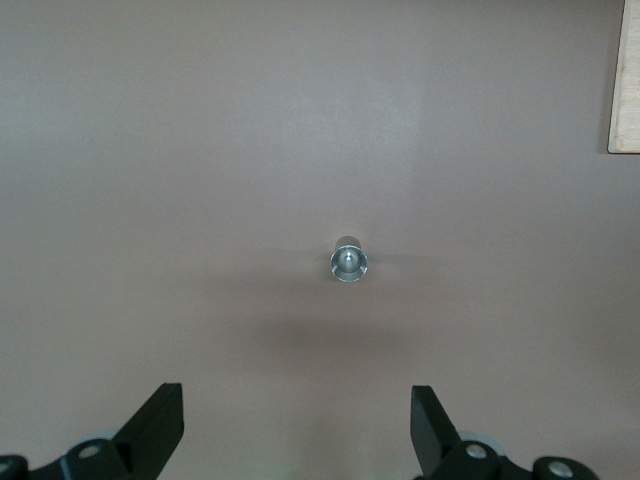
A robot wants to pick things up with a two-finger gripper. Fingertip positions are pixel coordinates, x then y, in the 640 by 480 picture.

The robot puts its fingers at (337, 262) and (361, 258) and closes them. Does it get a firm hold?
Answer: No

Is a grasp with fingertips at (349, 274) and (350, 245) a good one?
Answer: No

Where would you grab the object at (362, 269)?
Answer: [[325, 263], [373, 256]]

